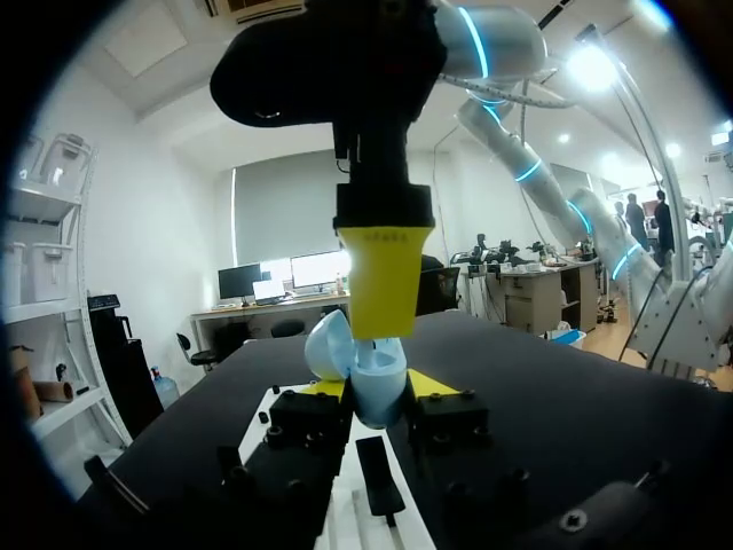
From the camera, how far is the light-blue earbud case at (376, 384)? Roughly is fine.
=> Roughly 9 cm.
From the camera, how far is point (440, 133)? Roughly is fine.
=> Roughly 252 cm.
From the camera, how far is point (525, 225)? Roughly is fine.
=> Roughly 285 cm.
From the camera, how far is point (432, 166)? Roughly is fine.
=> Roughly 282 cm.
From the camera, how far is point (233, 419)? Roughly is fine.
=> Roughly 24 cm.
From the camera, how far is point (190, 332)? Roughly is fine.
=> Roughly 182 cm.
